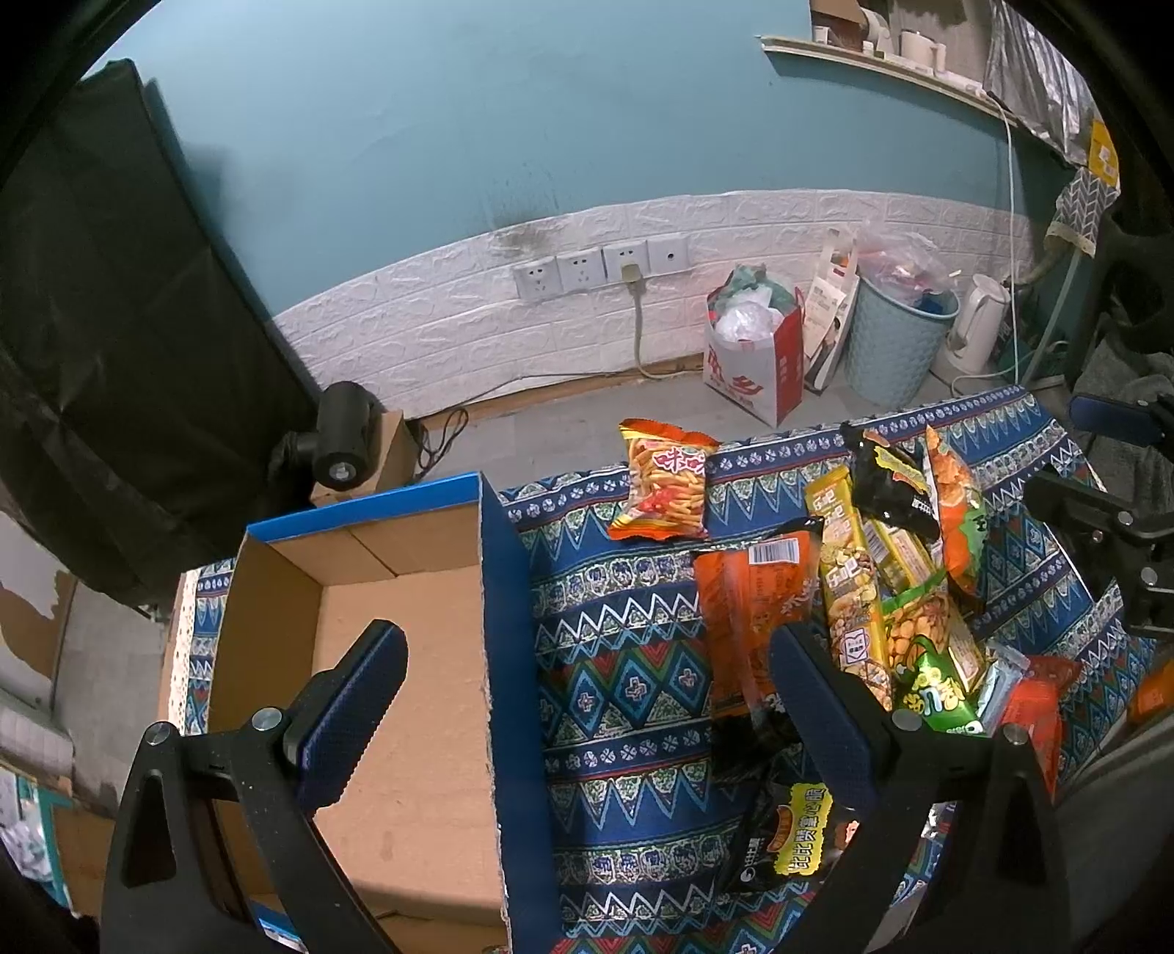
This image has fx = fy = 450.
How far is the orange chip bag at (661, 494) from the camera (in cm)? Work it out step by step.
Actual span ≈ 8.7 cm
Endpoints: (657, 540), (669, 425)
Span in the image = √((669 - 657)² + (540 - 425)²) = 116 px
Depth = focal length × actual span / span in the image = 450 × 8.7 / 116 = 33.7 cm
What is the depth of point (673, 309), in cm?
87.5
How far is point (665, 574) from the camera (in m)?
0.331
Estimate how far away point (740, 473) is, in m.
0.368
